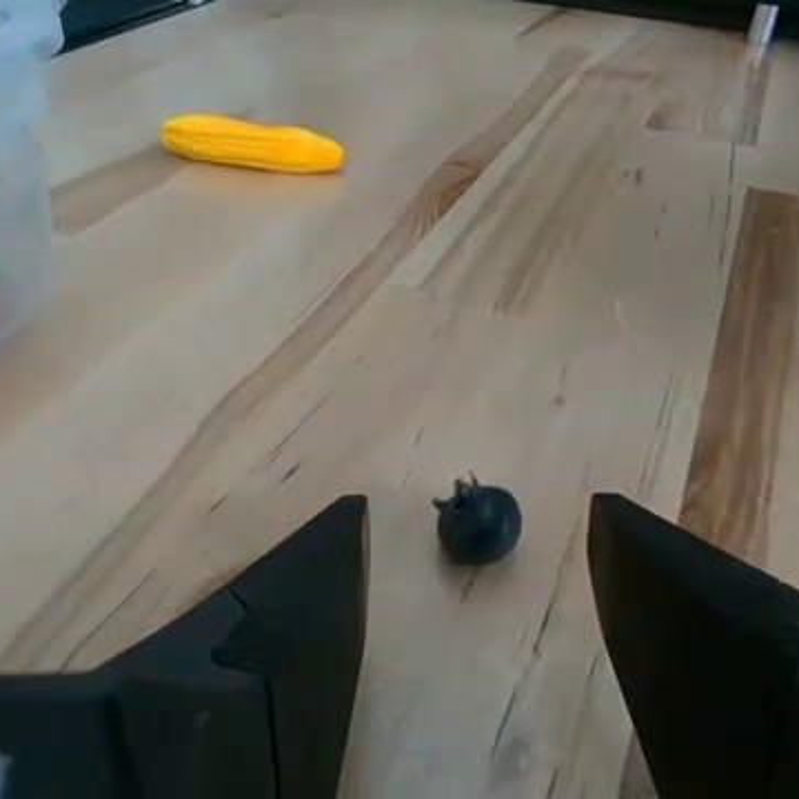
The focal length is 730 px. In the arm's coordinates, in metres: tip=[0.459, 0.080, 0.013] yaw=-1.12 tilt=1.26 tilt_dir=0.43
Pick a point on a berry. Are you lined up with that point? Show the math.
Berry: pixel (478, 524)
Going straight down, the gripper lands at: (476, 609)
Error right in the image ~ 0.000 m
Error up in the image ~ 0.010 m
Image right, in the arm's axes = (cos(yaw), sin(yaw)) = (cos(-1.12), sin(-1.12)) = (0.436, -0.900)
Image up, in the arm's axes = (-sin(yaw), cos(yaw)) = (0.900, 0.436)
Move = error right * image right + error up * image up = 0.000 * (0.436, -0.900) + 0.010 * (0.900, 0.436) = (0.009, 0.004) m
New position = tip + move = (0.459, 0.080) + (0.009, 0.004) = (0.468, 0.084) m
Distance to move = sqrt(0.009**2 + 0.004**2) = 0.010 m
Lined up (within 0.02 m)? 0.010 < 0.02, so yes
